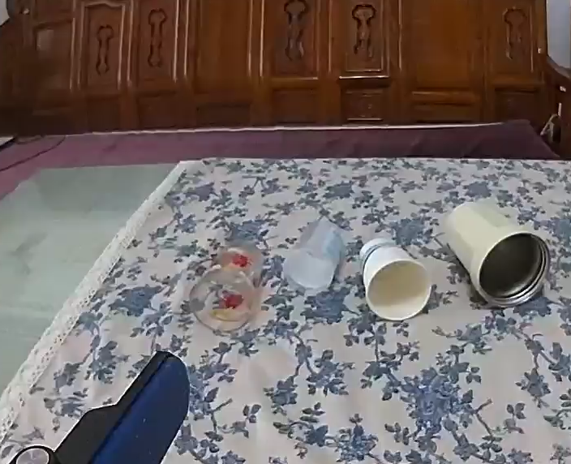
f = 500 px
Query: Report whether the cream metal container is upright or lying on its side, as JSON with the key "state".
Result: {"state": "lying on its side"}
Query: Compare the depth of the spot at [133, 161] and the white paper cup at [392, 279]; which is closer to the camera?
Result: The white paper cup at [392, 279].
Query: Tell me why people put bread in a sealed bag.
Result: People seal bread in a bag to stop it from drying out and going stale.
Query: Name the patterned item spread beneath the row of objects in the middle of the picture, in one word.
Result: Tablecloth
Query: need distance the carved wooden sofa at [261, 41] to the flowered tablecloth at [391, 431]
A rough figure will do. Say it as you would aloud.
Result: One thousand four hundred millimetres.
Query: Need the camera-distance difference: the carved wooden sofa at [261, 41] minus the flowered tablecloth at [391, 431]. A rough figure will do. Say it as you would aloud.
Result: One thousand one hundred fifty millimetres.
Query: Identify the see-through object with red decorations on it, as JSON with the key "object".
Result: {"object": "cup"}
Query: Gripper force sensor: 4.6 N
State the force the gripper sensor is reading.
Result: The gripper sensor is reading 4.6 N.
